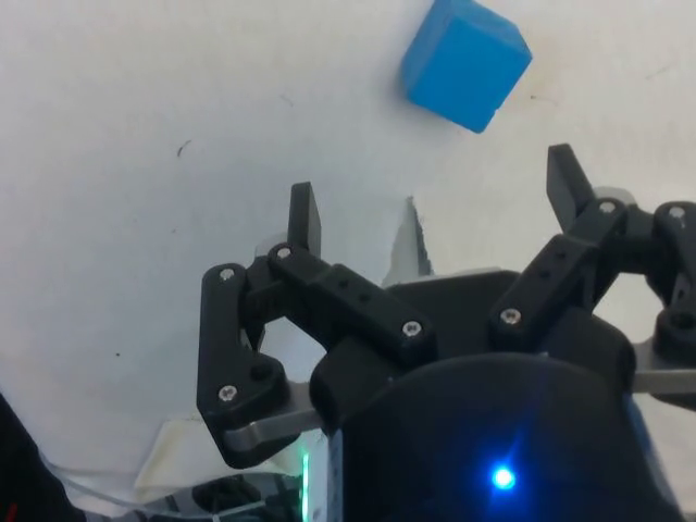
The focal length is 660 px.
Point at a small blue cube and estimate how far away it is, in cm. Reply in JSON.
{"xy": [468, 57], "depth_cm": 34.3}
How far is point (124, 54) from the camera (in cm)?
39.7
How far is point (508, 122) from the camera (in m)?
0.421
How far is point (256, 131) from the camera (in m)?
0.426
